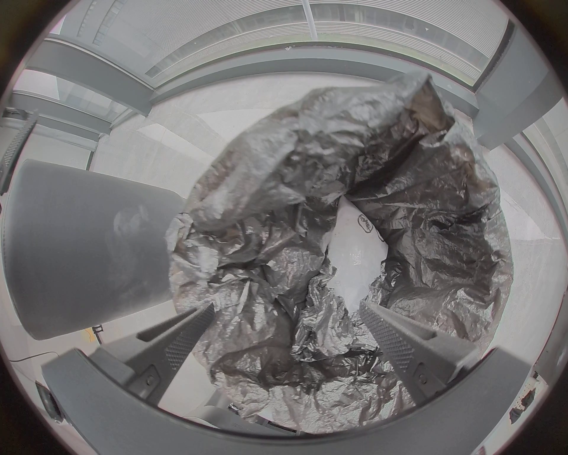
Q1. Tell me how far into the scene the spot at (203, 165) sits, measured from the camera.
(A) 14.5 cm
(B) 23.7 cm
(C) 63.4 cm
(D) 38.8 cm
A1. D

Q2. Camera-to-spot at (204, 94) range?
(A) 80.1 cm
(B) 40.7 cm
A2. B

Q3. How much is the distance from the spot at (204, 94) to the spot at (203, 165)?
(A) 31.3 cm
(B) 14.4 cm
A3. A

